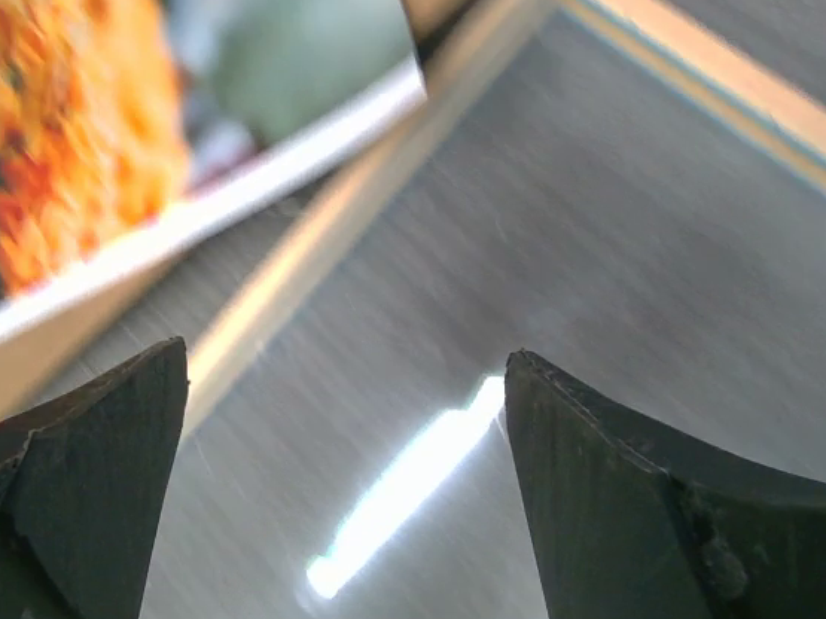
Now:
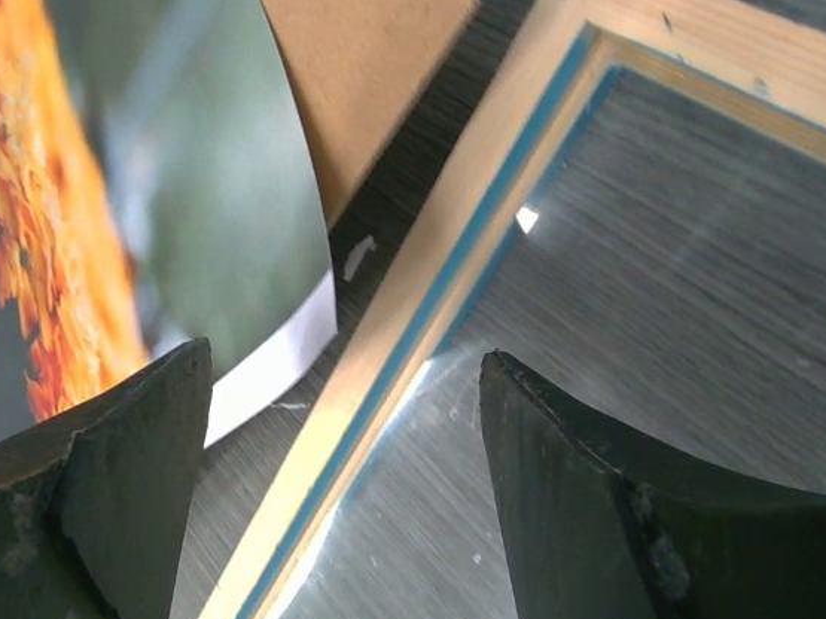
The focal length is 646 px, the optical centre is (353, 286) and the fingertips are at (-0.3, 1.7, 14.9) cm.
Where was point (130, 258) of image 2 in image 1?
[184, 73]
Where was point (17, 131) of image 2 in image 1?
out of view
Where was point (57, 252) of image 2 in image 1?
[75, 71]
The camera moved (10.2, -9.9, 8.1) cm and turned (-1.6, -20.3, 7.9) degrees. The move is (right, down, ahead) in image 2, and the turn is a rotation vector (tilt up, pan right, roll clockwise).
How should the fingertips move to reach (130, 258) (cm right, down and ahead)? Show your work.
In image 1: (184, 73)
Lens distortion: small
Without the rotation = (184, 73) rotated by (1.6, 20.3, -7.9) degrees = (388, 70)
Parallax in x = 388 − 130 = 258 px
Pixels from centre = 388 − 353 = 35 px
Depth = (focal length × move right − pixels from centre × move ahead) ÷ parallax = (646 × 10.2 − 35 × 8.1) ÷ 258 = (6589.2 − 283.5) ÷ 258 = 6305.7 ÷ 258 = 24.4 cm
Right of the camera = (x − centre x) × depth ÷ focal length = (130 − 353) × 24.4 ÷ 646 = -8.4 cm
Down from the camera = (y − centre y) × depth ÷ focal length = (258 − 286) × 24.4 ÷ 646 = -1.1 cm
From the fingertips = (right, down, depth) − fingertips = (-8.4, -1.1, 24.4) − (-0.3, 1.7, 14.9) = (-8.1, -2.8, 9.5) cm
Between the fingers? no
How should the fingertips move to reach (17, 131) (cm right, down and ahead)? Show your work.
In image 1: out of view, so can't triangulate
Depth by eye ≈ 32.2 cm
Right of the camera ≈ -16.9 cm
Down from the camera ≈ -7.8 cm
From the fingertips = (right, down, depth) − fingertips = (-16.9, -7.8, 32.2) − (-0.3, 1.7, 14.9) = (-16.6, -9.5, 17.3) cm
Between the fingers? no
